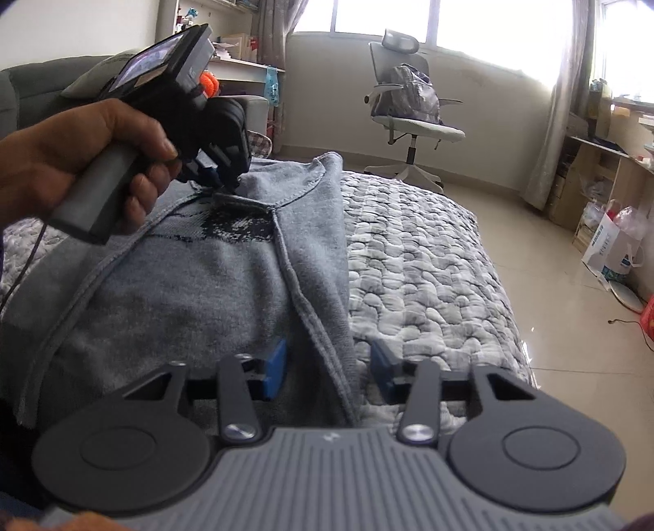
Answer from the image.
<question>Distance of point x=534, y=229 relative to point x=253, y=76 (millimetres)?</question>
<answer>Approximately 2052 millimetres</answer>
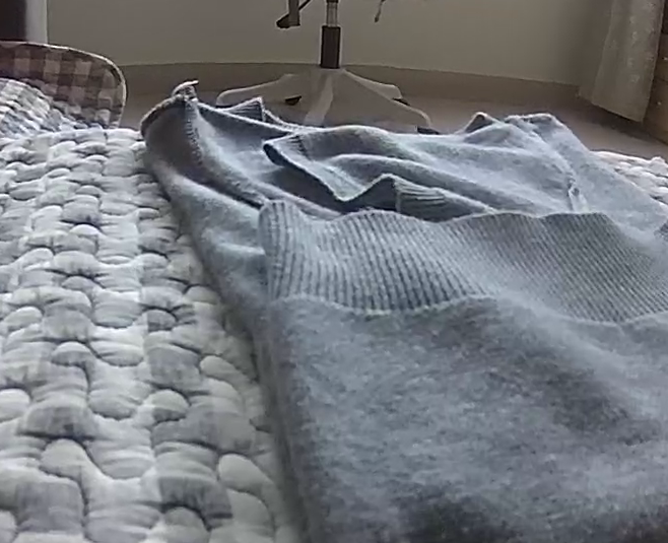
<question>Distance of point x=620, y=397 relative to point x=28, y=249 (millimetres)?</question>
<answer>Approximately 226 millimetres</answer>
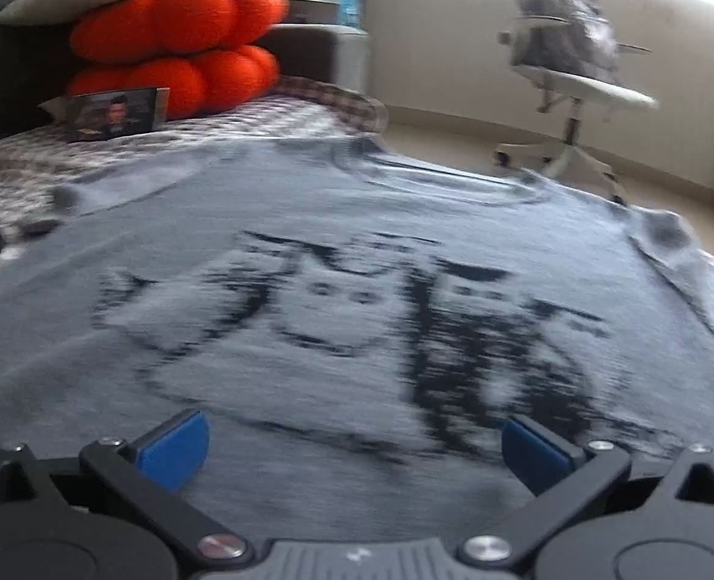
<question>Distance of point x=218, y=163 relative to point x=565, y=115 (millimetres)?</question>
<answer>Approximately 2037 millimetres</answer>
